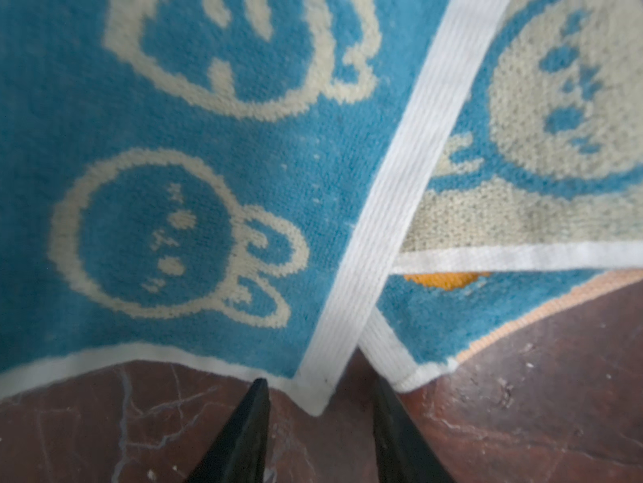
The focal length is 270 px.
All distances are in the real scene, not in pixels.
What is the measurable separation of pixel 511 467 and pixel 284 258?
0.10 m

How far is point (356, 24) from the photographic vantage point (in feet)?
0.23

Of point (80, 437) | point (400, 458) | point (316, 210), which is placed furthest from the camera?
point (80, 437)

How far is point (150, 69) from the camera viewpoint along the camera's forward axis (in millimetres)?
73

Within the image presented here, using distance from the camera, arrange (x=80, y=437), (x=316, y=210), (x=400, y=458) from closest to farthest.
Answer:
(x=400, y=458), (x=316, y=210), (x=80, y=437)

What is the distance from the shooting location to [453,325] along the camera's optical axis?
85 mm

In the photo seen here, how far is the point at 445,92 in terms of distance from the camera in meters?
0.07

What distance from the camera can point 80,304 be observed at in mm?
93

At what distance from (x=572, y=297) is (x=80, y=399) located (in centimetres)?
19.4

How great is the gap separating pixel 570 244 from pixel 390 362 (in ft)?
0.20

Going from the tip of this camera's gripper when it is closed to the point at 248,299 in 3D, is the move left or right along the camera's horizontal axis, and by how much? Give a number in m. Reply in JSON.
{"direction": "left", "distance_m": 0.024}

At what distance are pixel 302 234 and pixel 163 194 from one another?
0.145 ft

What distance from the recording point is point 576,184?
0.214ft

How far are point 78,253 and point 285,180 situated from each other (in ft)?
0.23

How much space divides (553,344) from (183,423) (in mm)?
140

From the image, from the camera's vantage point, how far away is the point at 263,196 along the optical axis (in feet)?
0.27

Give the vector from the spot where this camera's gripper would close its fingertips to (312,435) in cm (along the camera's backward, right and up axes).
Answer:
(-0.9, -0.3, -1.9)

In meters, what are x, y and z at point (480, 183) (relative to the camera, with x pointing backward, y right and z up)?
(-0.076, 0.045, 0.015)

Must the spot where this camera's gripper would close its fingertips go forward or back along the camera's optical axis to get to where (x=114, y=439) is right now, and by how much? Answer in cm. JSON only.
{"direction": "forward", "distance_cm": 2.6}

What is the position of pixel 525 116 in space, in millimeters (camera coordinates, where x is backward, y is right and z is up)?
(-71, 54, 31)

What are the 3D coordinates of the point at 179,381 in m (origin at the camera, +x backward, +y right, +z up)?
(-0.112, -0.058, -0.054)

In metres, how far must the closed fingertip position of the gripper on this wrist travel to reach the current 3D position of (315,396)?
0.005

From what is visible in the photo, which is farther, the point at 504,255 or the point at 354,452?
the point at 354,452

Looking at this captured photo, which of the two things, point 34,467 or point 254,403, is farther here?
point 34,467

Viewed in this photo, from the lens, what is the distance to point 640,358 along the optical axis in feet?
0.27

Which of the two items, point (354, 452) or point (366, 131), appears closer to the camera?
point (366, 131)

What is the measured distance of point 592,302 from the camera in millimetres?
83
